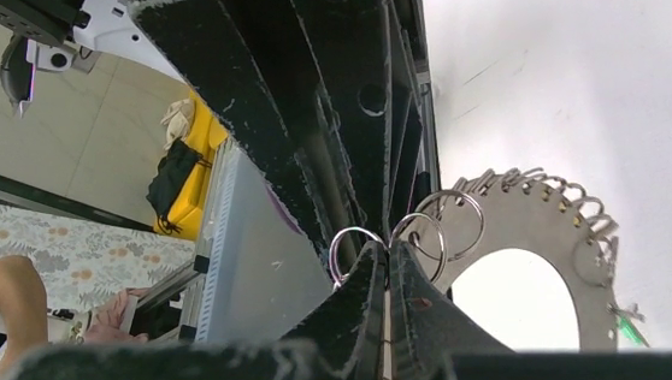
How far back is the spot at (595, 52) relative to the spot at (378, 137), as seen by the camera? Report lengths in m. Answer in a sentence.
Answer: In this image, the spot at (595, 52) is behind the spot at (378, 137) by roughly 0.283m.
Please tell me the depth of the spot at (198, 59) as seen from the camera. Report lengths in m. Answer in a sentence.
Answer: The camera sees the spot at (198, 59) at a depth of 0.135m.
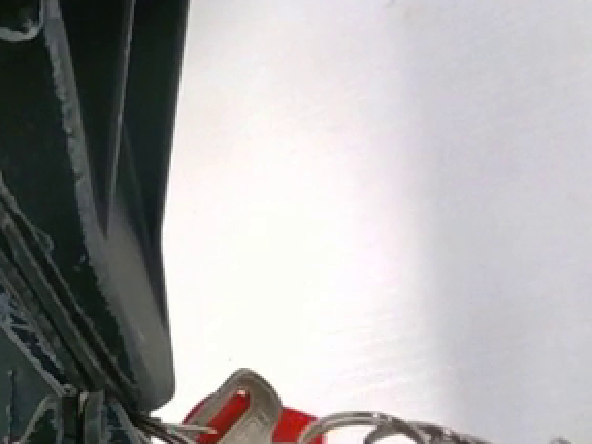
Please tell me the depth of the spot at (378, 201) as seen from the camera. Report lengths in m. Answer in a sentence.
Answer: The camera sees the spot at (378, 201) at a depth of 0.402m.
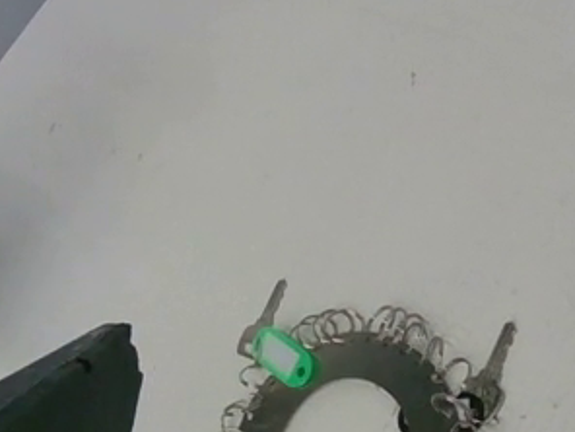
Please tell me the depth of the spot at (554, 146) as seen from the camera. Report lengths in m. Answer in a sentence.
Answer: The camera sees the spot at (554, 146) at a depth of 0.458m.
